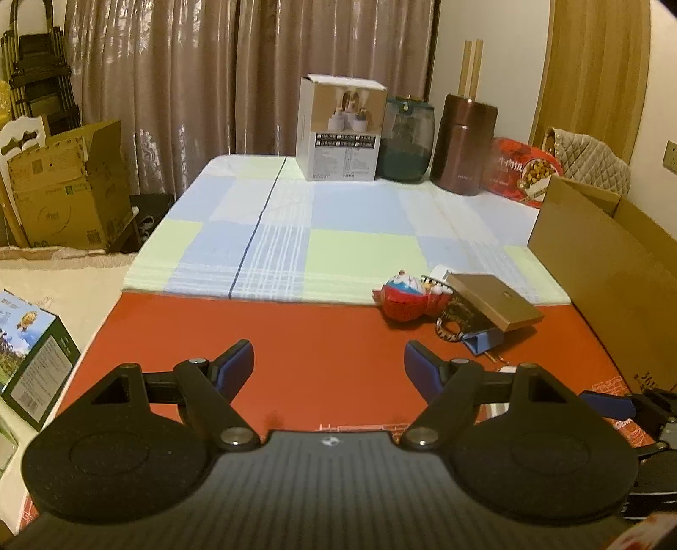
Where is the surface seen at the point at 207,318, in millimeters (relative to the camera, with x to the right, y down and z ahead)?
(-115, 47, 278)

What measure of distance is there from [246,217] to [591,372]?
1.581ft

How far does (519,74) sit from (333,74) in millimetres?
837

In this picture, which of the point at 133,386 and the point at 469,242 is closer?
the point at 133,386

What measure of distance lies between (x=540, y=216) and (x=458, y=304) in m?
0.267

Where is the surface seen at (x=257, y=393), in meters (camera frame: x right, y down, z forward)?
(-0.055, 0.094, 0.222)

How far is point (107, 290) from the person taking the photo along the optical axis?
0.654 m

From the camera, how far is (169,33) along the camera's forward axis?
1009 mm

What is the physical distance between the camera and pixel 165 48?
1054mm

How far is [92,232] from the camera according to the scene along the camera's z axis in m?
0.818

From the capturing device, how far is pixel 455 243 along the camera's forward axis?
428 mm

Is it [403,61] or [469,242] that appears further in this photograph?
[403,61]

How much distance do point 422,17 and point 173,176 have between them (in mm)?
1464

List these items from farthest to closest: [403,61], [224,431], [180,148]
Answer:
[180,148], [403,61], [224,431]

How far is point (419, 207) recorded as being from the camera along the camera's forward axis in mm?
511

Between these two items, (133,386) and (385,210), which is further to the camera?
(385,210)

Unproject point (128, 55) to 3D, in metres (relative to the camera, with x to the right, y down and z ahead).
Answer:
(-0.967, -1.025, 1.020)

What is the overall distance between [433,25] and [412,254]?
1328 millimetres

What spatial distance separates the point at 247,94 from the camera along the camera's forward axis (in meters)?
1.179

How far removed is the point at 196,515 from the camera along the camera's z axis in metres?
0.036

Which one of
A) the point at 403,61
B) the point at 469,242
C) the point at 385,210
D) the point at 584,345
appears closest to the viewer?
the point at 584,345

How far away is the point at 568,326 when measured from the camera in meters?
0.302

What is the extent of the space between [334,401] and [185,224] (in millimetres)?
318
